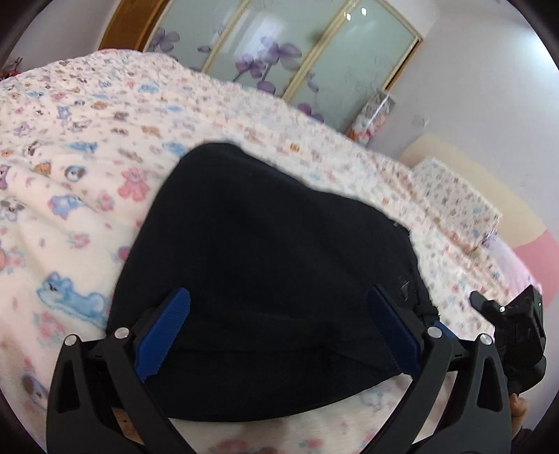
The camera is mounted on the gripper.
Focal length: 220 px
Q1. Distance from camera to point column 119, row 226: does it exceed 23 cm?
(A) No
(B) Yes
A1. A

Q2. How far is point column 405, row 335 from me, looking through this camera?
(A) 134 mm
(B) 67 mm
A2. B

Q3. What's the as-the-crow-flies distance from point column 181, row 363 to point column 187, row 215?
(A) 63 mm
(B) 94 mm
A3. B

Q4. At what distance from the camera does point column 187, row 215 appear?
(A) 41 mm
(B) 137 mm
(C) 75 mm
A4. B

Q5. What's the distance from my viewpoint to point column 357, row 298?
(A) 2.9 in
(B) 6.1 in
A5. B

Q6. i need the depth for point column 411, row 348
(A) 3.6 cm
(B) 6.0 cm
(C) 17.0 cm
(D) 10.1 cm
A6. B

